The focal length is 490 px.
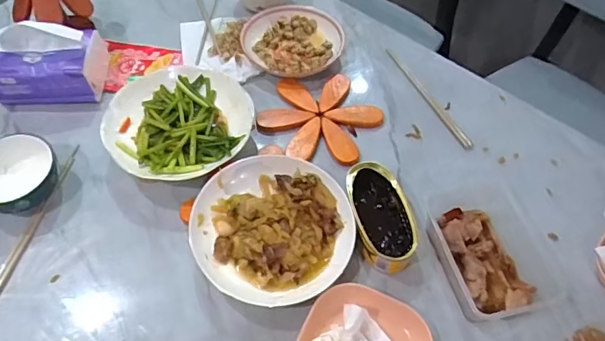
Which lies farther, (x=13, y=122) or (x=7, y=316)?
(x=13, y=122)

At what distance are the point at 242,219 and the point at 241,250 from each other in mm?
42

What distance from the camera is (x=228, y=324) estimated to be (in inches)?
22.65

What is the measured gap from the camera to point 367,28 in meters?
0.924

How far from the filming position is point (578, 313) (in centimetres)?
59.7

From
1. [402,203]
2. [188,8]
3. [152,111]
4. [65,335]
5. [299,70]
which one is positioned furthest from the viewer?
[188,8]

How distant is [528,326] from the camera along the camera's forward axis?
585 mm

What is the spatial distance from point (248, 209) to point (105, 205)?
0.203 metres

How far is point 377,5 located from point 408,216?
1066 millimetres

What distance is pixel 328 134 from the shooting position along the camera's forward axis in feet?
2.400

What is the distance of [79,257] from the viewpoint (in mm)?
619

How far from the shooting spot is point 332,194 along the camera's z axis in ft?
2.131

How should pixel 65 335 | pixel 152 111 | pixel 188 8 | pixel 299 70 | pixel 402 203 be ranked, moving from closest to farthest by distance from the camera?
pixel 65 335 → pixel 402 203 → pixel 152 111 → pixel 299 70 → pixel 188 8

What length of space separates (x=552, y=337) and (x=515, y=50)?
1.193 metres

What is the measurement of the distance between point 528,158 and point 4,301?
0.736m

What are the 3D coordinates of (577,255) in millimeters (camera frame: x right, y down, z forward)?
(368, 113, 648)

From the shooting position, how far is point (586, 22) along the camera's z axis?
1485mm

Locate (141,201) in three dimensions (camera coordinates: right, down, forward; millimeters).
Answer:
(-222, 43, 668)

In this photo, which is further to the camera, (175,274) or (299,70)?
(299,70)

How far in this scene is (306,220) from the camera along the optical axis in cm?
62.7

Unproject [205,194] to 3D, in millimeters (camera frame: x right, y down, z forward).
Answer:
(-125, 30, 625)

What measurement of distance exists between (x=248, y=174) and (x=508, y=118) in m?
0.429

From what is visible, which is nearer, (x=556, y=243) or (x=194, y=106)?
(x=556, y=243)
